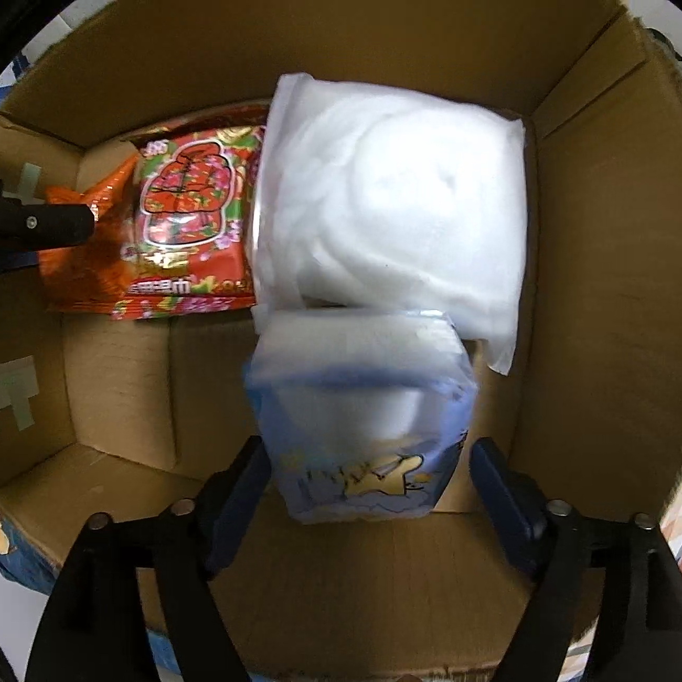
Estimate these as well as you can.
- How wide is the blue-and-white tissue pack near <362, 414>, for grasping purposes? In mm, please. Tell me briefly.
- I'd estimate 67 millimetres.
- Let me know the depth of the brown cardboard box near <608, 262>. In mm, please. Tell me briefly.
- Approximately 93 millimetres.
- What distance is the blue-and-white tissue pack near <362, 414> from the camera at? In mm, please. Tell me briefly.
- I'd say 95 millimetres.
